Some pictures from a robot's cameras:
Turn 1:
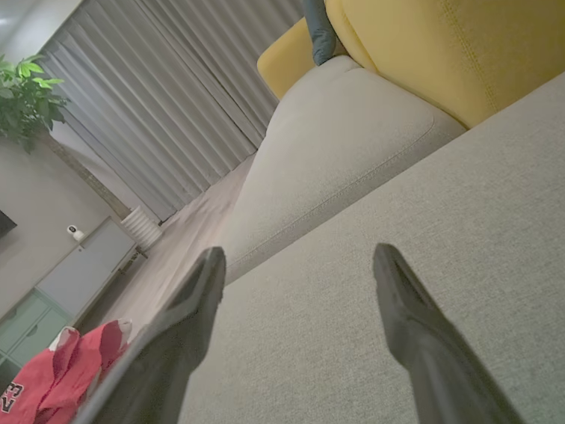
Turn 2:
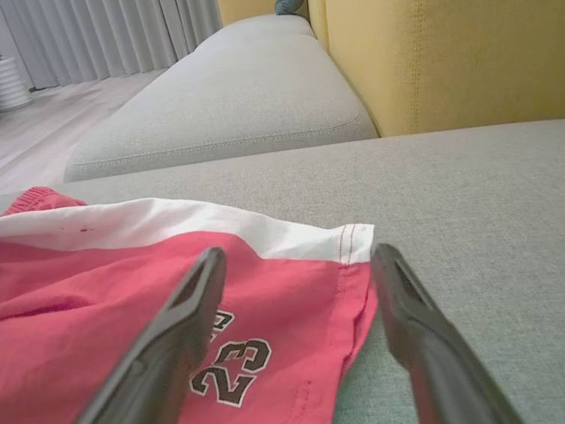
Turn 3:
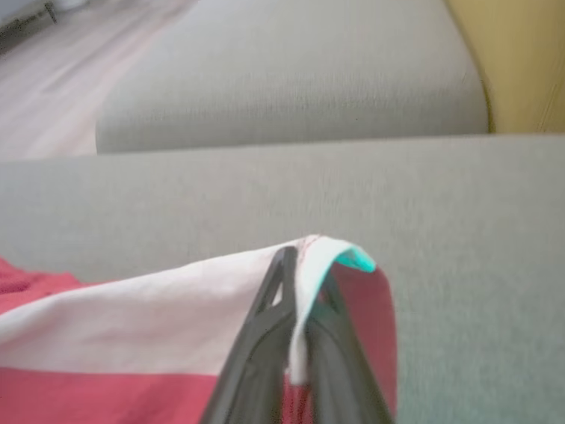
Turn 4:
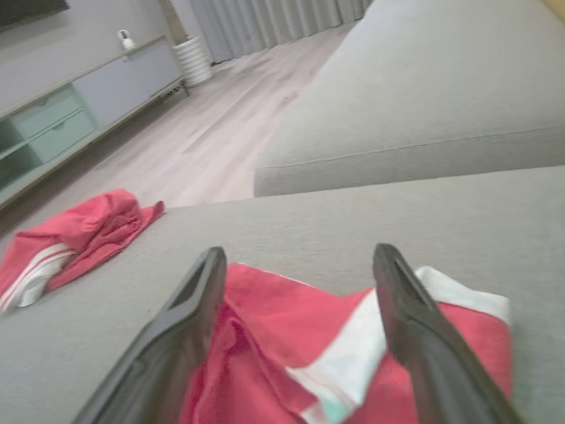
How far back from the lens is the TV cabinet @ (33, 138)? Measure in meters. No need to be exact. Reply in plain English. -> About 2.1 m from the camera.
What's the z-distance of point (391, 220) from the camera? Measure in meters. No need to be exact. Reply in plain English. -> I'd say 0.3 m.
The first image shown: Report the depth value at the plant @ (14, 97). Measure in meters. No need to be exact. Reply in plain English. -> Estimated at 3.1 m.
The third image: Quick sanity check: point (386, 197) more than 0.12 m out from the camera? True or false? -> True.
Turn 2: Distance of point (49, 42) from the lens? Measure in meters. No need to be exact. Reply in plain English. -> Depth: 3.6 m.
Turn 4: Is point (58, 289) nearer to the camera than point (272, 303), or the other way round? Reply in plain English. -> Point (272, 303) is nearer the lens.
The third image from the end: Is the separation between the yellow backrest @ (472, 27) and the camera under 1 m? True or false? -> True.
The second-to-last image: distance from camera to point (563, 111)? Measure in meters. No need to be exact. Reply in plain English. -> 0.4 m from the camera.
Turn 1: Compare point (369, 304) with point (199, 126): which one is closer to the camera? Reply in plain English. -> The closer one is point (369, 304).
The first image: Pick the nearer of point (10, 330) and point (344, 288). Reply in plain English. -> Closer: point (344, 288)
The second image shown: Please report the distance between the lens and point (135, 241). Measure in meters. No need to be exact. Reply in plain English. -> That's 0.2 m.
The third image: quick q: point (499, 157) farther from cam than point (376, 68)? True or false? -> False.
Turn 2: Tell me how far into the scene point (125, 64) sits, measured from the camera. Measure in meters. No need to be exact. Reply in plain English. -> The depth is 3.7 m.
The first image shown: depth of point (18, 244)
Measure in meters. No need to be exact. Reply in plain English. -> Looks like 2.8 m.
